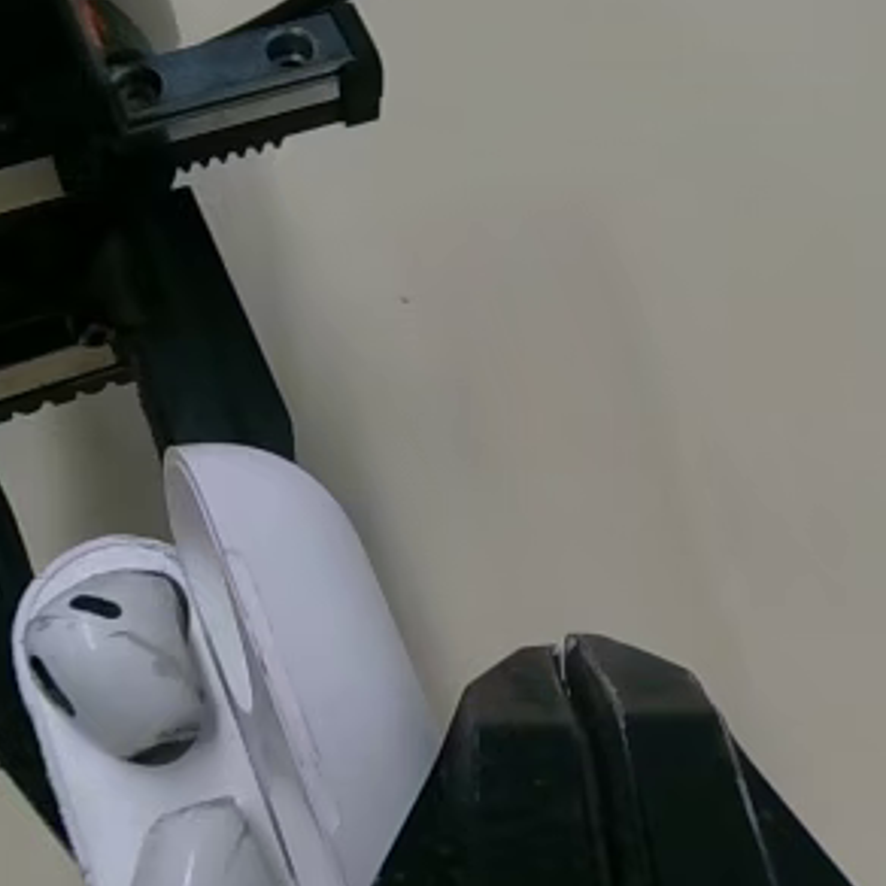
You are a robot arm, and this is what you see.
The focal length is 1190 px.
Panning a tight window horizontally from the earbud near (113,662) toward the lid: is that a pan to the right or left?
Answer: right
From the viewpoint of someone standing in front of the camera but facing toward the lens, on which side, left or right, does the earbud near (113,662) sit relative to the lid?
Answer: right
